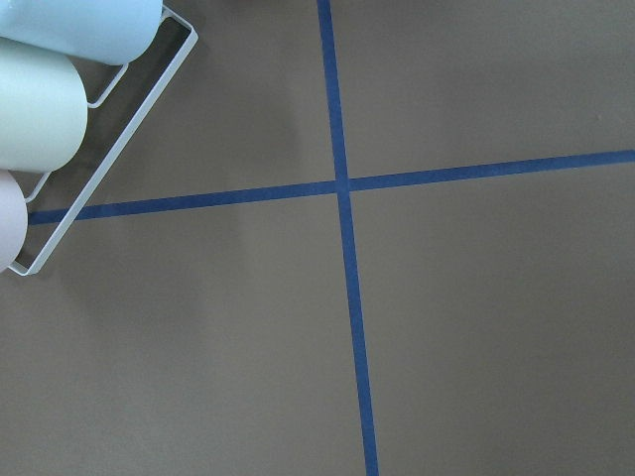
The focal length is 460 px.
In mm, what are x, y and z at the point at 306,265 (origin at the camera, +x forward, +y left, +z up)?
(361, 9, -19)

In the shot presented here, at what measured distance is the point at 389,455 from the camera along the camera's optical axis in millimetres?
368

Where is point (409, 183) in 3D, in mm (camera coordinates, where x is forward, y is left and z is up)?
(361, -71, 44)

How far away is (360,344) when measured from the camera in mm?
364

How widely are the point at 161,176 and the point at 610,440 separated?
41.7cm

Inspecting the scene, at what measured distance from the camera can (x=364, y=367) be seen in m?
0.365

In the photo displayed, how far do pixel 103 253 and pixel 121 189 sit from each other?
0.051 m

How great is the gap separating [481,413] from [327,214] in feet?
0.658

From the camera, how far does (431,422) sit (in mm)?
368

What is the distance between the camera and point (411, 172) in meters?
0.360

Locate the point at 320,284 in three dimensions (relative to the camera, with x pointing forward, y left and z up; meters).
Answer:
(0.362, -0.002, -0.034)

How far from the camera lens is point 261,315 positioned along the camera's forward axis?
0.361 metres

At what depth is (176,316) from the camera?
36.0cm

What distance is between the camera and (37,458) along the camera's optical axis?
0.361 m

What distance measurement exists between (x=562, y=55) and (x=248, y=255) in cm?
29.1

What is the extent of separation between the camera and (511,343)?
367 millimetres

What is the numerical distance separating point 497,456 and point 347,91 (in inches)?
12.34

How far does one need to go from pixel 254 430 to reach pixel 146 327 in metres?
0.117
